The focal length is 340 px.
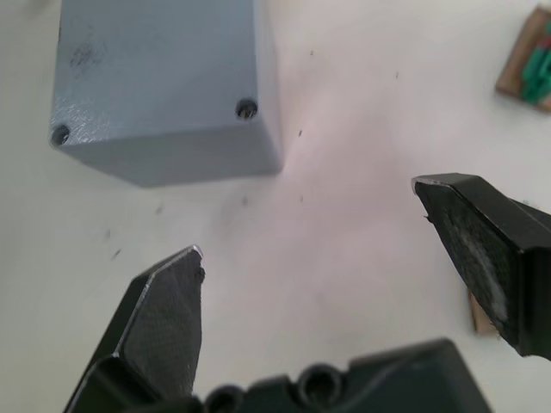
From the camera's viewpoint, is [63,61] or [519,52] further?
[519,52]

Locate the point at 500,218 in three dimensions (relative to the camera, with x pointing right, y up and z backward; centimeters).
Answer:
(4.5, -0.3, -6.7)

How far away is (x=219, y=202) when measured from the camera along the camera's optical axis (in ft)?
0.487

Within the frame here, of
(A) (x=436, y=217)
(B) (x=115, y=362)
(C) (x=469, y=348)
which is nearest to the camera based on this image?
(B) (x=115, y=362)

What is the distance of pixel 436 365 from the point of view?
39mm

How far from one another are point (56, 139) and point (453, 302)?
0.518 feet

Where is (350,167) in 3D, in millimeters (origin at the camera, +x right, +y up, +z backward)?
(32, 17, -149)

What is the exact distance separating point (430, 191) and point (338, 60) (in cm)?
9.2

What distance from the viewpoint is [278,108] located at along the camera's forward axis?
0.482ft

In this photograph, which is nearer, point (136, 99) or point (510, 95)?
point (136, 99)

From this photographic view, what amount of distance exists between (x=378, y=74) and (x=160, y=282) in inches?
5.27

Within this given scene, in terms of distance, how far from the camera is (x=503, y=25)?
0.538ft

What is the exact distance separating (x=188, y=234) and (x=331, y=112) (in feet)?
0.277

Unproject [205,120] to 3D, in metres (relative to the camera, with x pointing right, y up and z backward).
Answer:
(-0.023, 0.026, -0.104)

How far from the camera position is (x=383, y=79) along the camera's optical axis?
0.157 m

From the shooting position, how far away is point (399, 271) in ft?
0.457

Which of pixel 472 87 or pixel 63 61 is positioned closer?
pixel 63 61

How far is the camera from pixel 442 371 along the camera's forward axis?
39mm

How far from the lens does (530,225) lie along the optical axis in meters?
0.064

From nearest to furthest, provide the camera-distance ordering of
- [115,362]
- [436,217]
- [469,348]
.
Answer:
[115,362]
[436,217]
[469,348]

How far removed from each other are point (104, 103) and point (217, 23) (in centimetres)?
4.5

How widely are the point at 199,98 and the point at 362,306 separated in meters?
0.100

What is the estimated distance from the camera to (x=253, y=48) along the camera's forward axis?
0.108 meters
